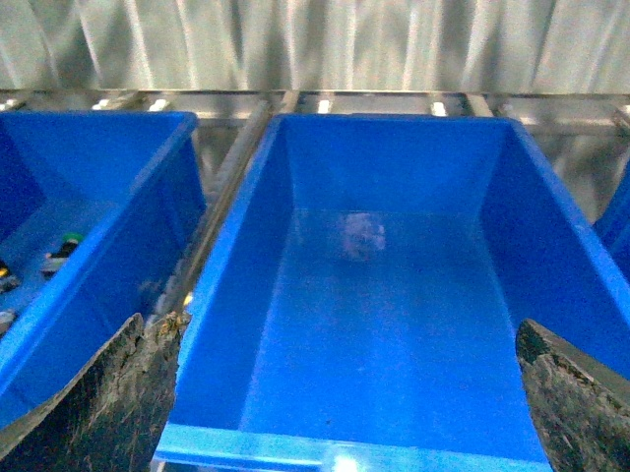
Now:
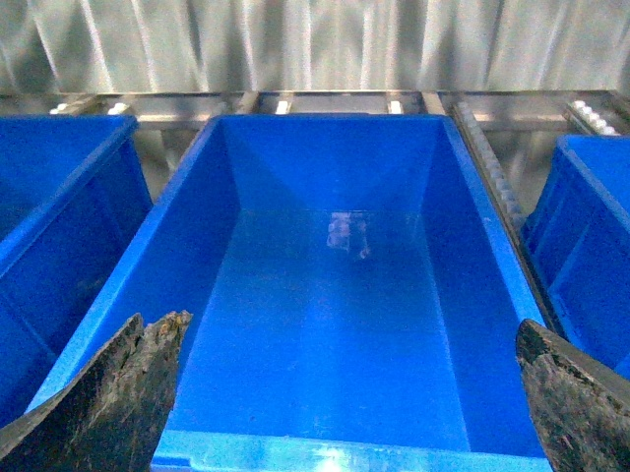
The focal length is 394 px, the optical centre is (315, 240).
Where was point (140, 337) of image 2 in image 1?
on the gripper
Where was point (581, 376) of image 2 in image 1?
on the gripper
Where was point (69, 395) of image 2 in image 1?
on the gripper
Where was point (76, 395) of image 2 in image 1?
on the gripper
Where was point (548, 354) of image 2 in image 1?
on the gripper
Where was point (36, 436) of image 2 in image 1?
on the gripper
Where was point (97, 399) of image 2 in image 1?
on the gripper
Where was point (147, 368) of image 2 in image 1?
on the gripper
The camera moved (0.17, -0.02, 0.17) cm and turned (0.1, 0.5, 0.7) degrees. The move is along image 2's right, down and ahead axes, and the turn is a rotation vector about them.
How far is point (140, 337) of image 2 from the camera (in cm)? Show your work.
Same point in image 1: it moves with the camera, so can't triangulate
Depth by eye ≈ 8.7 cm
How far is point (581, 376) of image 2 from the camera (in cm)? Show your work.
Same point in image 1: it moves with the camera, so can't triangulate
Depth by eye ≈ 7.7 cm
